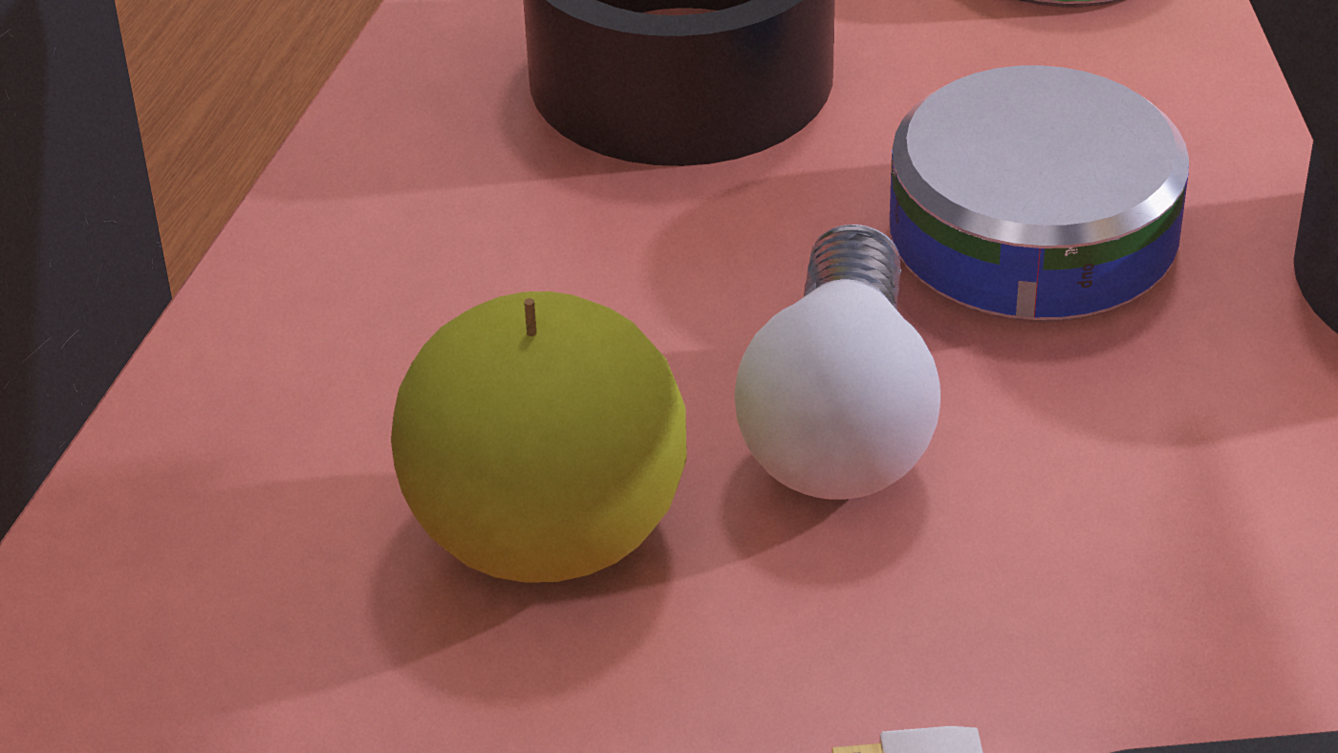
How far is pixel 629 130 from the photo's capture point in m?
0.82

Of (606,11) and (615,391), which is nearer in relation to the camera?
(615,391)

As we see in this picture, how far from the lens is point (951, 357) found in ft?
2.47

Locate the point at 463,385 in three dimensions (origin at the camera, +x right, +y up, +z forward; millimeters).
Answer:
(-50, -2, 653)

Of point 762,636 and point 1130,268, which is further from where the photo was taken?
point 1130,268

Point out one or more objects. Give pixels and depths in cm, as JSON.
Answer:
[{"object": "bulb", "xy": [840, 376], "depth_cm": 67.6}]

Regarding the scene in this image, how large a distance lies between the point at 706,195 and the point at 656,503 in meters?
0.17

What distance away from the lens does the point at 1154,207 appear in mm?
749

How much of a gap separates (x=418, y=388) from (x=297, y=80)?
5.790 ft

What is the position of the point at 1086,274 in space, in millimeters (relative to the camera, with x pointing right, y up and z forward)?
(117, 28, 749)

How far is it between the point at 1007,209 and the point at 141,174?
1.861 feet

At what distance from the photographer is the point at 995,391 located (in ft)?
2.44

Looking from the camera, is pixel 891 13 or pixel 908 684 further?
pixel 891 13

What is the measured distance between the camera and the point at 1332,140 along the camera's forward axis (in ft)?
2.03

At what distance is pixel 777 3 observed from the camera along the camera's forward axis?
804 mm

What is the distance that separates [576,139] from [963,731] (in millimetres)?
268

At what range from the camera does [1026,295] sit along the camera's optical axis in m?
0.75

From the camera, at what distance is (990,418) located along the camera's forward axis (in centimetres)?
73.5
